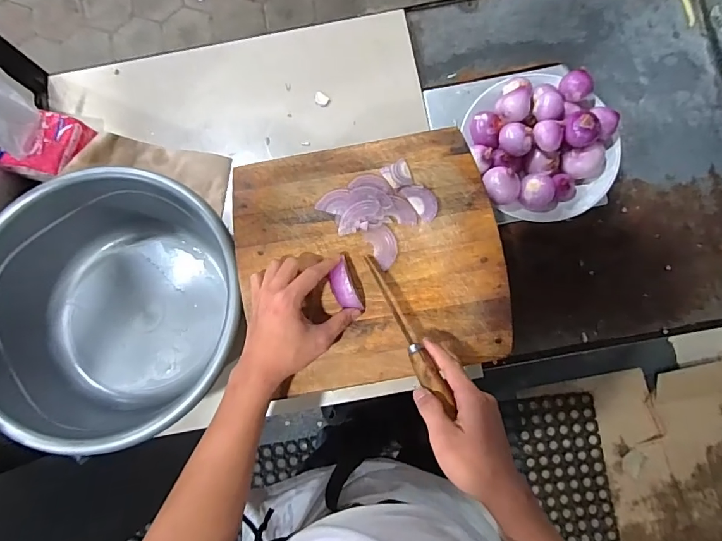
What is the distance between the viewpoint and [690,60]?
69.6 cm

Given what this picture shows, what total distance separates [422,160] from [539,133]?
0.623ft

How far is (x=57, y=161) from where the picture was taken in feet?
2.082

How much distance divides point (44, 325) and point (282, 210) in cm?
39.2

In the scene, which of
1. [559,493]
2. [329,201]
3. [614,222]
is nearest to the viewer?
[329,201]

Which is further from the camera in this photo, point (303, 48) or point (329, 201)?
point (303, 48)

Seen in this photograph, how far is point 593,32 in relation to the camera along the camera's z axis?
706mm

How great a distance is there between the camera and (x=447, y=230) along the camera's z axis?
1.682ft

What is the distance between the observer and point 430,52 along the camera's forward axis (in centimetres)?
71.4

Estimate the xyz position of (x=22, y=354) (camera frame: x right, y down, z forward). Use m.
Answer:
(-0.444, 0.111, 0.572)

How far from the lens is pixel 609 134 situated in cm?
60.1

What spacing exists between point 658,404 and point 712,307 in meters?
0.939

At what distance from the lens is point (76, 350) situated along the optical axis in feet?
2.059

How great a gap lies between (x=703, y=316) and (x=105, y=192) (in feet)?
2.818

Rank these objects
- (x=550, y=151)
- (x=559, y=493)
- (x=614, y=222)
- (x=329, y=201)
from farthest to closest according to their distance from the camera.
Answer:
(x=559, y=493)
(x=614, y=222)
(x=550, y=151)
(x=329, y=201)

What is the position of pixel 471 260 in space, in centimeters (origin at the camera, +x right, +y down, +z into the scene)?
(12.9, -1.2, 50.6)

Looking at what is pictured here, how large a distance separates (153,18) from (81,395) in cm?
177.1

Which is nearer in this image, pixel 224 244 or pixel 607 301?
pixel 224 244

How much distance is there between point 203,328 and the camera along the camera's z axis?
64.4 cm

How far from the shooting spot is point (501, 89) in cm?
63.9

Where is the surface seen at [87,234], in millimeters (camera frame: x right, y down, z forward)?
(-395, -53, 630)

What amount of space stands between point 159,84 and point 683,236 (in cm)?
86.2
